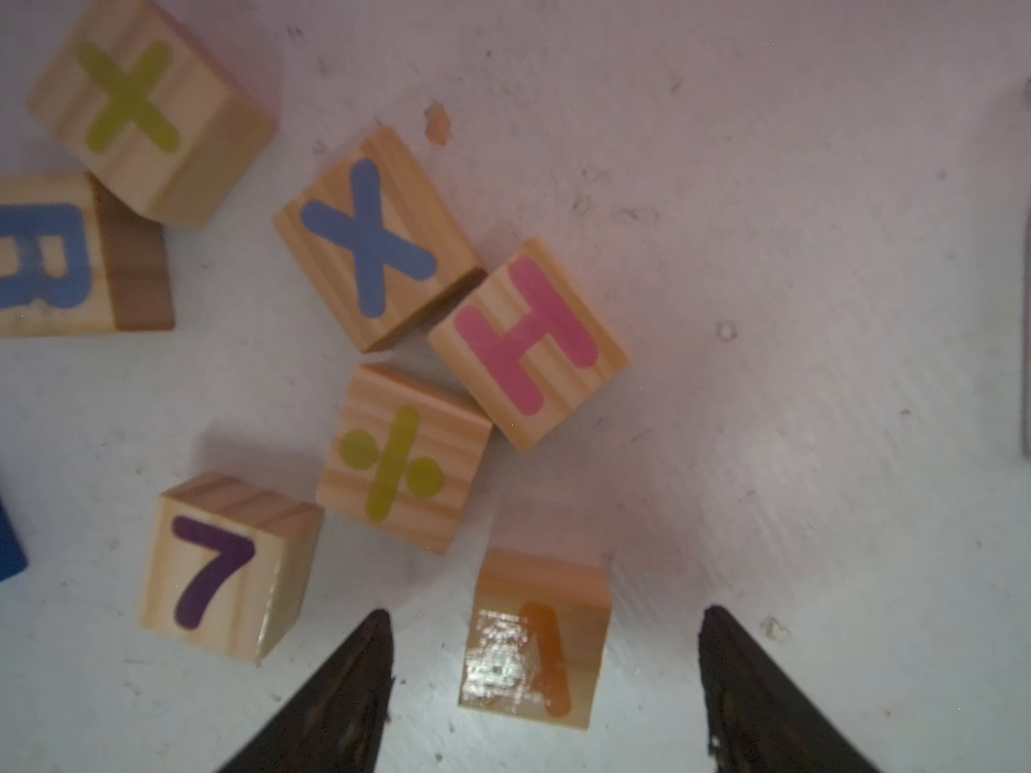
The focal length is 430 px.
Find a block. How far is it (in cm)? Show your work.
Location: (132, 98)
Edges: (96, 175), (200, 48)
Apparent size = √((200 - 96)² + (175 - 48)²) = 164 px
True size ≈ 3.2 cm
Distance from the camera = focal length × true size / apparent size = 430 × 3.2 / 164 = 8.4 cm
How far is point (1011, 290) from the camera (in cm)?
9.7
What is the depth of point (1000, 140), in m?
0.094
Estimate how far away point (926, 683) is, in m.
0.110
